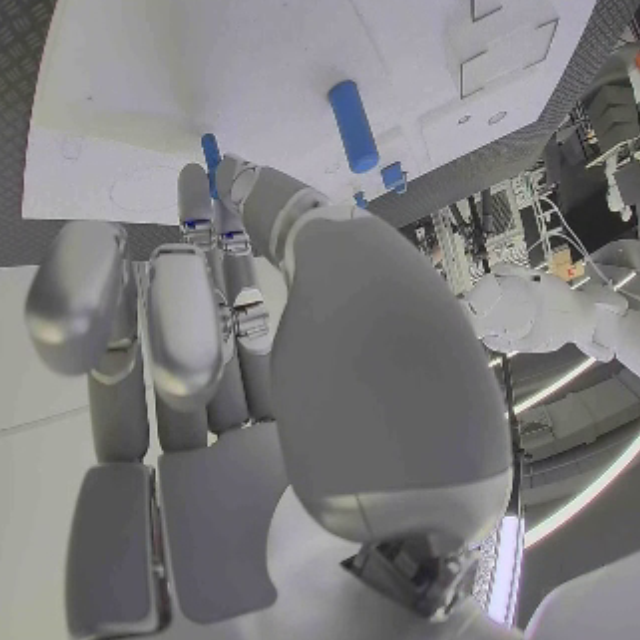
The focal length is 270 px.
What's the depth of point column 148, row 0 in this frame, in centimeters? 4.5 cm.
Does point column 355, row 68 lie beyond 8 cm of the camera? Yes.
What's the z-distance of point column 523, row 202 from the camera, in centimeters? 265.9 cm.
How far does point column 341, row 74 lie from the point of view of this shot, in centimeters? 11.5 cm.
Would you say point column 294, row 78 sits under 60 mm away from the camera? No.
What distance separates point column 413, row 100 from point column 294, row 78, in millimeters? 98 mm.
